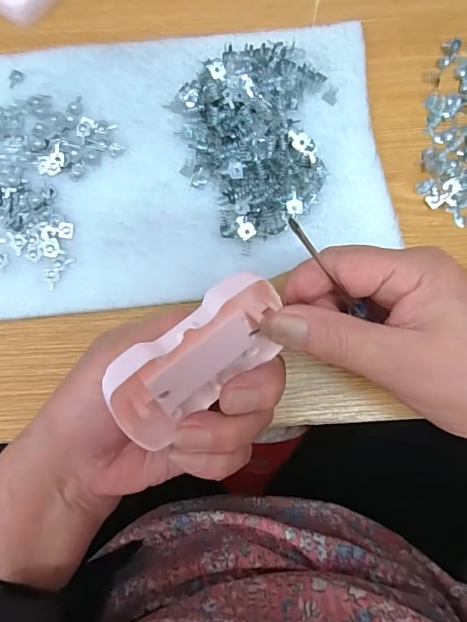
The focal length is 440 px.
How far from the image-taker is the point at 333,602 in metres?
0.267

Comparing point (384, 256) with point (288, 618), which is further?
point (288, 618)

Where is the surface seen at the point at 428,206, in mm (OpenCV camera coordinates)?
(130, -71, 293)

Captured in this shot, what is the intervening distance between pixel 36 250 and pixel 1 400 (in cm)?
9.6

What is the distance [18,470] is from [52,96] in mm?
238

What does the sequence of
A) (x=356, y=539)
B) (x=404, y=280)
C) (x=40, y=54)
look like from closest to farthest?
(x=404, y=280)
(x=40, y=54)
(x=356, y=539)

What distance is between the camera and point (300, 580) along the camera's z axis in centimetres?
27.9

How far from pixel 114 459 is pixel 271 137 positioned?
0.206 metres

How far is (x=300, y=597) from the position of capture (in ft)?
0.888

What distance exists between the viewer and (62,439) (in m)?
0.212

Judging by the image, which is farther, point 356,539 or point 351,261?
point 356,539

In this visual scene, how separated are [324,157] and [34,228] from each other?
19.6 centimetres

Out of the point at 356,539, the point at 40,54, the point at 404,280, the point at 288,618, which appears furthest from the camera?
the point at 356,539

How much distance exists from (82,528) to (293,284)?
0.171 m

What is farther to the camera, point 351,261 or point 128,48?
point 128,48

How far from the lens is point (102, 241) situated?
10.85 inches

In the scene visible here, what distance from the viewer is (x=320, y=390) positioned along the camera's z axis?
27.5 cm

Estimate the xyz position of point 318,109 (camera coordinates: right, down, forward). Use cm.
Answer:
(5.8, -13.8, 28.9)

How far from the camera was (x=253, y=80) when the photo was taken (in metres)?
0.270

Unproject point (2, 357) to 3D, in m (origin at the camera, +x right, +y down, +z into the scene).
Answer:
(-0.146, 0.028, 0.272)

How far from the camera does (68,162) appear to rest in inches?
11.00

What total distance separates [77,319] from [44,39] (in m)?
0.212

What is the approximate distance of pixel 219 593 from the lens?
27.8 centimetres
